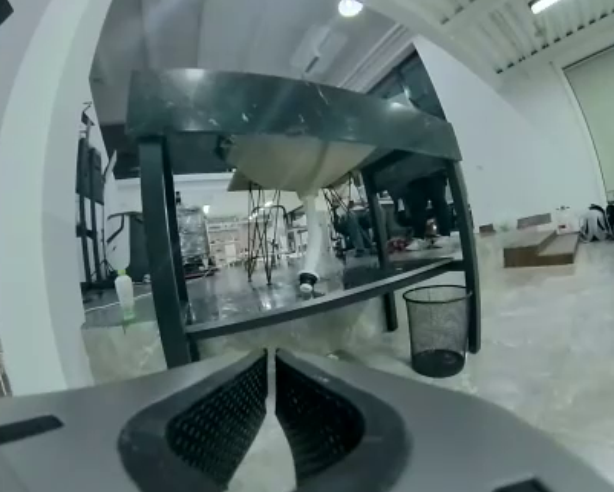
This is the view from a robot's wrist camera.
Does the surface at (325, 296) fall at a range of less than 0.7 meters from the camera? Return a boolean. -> true
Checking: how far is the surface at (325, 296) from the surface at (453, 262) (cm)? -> About 56.4 centimeters, straight-line.
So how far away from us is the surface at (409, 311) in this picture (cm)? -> Depth: 75.8 centimeters.
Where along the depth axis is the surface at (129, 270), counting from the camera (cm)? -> The depth is 254.2 centimeters.
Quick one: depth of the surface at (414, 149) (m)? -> 0.615 meters from the camera.
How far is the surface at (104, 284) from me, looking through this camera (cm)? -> Depth: 213.9 centimeters.
